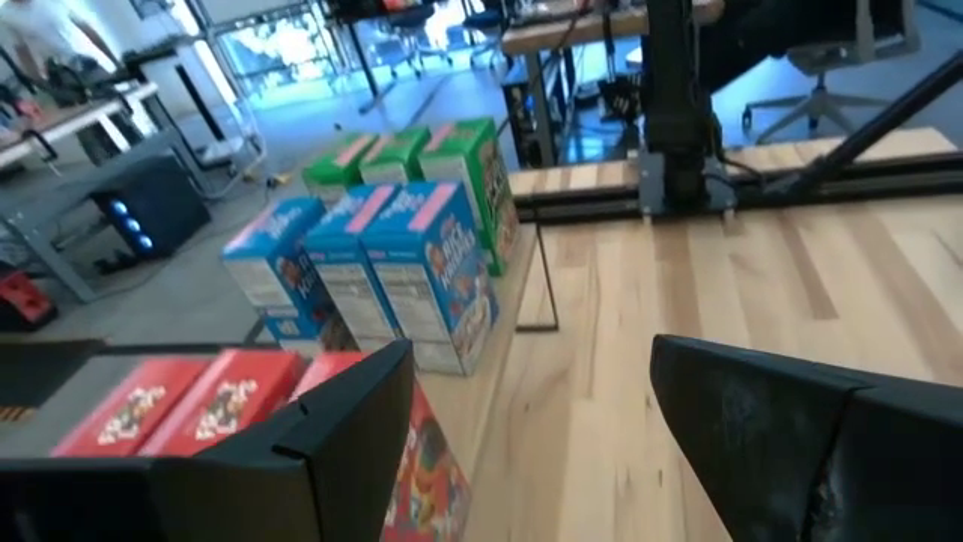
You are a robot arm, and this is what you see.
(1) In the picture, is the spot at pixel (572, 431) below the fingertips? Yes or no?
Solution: Yes.
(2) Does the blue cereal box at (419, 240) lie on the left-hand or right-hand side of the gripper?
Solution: The blue cereal box at (419, 240)? left.
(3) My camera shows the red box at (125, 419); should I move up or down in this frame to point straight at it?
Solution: Down.
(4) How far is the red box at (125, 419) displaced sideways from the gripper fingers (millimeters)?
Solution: I'd say 168 mm left.
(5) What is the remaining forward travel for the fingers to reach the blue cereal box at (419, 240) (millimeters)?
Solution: Still 177 mm.
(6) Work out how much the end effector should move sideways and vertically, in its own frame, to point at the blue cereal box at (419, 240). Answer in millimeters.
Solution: Move 50 mm left and 22 mm down.
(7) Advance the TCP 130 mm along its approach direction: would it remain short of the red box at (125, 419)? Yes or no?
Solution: no
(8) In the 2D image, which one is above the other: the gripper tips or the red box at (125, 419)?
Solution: In the 2D image, the gripper tips are above the red box at (125, 419).
